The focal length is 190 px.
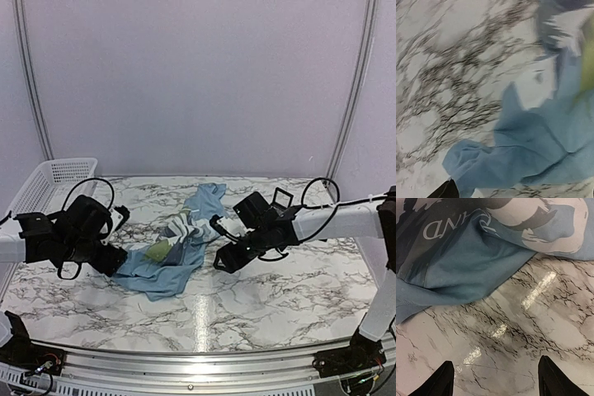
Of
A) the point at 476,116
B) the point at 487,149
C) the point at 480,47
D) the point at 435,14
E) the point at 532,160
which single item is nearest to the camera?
the point at 532,160

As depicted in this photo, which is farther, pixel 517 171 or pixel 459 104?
pixel 459 104

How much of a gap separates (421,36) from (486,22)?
0.449 ft

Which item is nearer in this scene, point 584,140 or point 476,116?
point 584,140

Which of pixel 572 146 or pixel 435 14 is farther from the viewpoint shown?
pixel 435 14

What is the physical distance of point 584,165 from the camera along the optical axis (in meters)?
0.18

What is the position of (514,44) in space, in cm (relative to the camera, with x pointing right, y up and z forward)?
(2.6, 7.4, 25.2)

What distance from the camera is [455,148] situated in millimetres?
247

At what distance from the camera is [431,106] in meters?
0.28

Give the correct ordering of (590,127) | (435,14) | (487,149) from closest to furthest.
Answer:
(590,127) < (487,149) < (435,14)

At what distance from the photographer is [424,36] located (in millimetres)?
327

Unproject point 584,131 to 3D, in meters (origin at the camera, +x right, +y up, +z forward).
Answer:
(0.087, -0.033, 0.169)

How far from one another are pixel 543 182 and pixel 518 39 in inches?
7.33

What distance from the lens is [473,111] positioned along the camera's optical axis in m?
0.25

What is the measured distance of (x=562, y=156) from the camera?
7.13 inches

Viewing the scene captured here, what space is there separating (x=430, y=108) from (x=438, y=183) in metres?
0.11

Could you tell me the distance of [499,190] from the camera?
0.710ft

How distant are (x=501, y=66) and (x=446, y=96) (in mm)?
92

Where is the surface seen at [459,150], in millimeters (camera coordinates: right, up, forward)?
(-46, -66, 240)

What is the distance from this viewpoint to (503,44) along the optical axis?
10.15 inches

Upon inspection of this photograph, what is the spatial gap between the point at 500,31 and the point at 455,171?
0.662 ft

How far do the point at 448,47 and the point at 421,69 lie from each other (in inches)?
2.41

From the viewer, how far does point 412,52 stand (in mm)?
328
